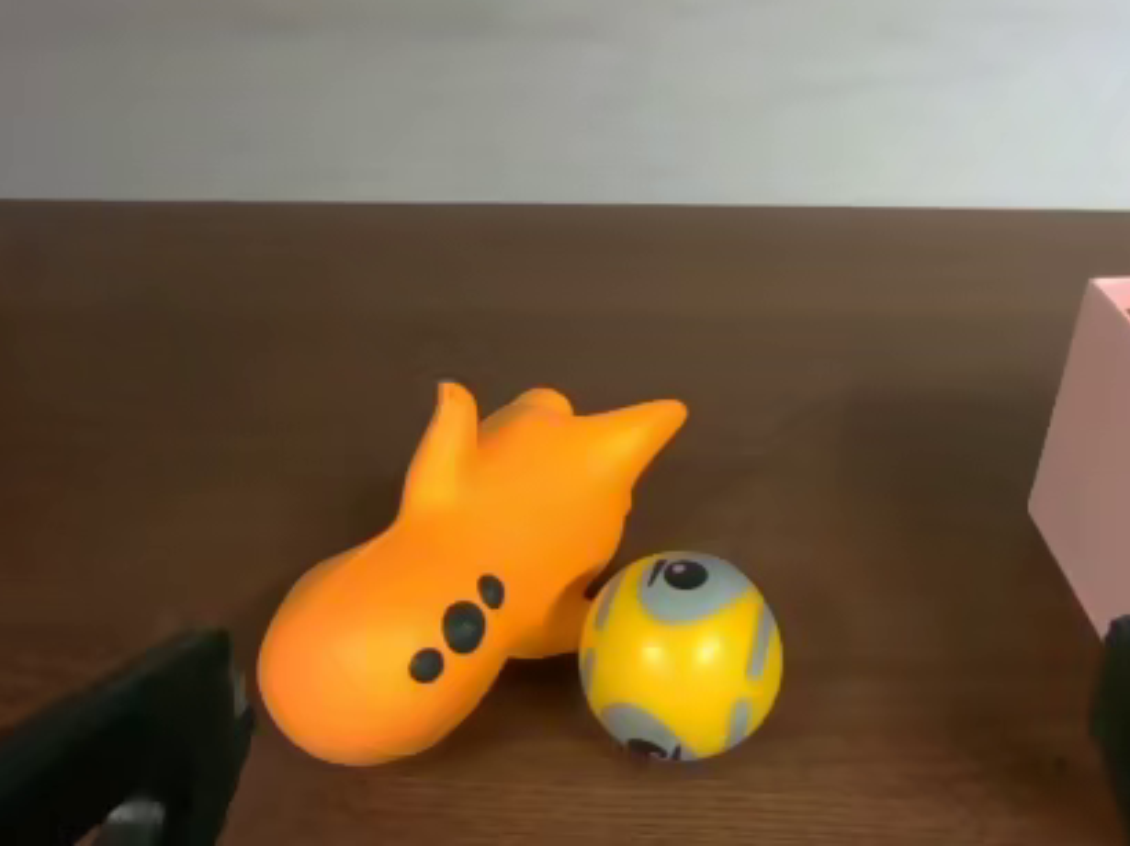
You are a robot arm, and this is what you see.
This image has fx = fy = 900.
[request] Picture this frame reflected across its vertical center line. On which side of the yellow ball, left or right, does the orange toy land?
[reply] Right
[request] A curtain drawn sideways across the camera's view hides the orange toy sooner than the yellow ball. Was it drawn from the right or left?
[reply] Left
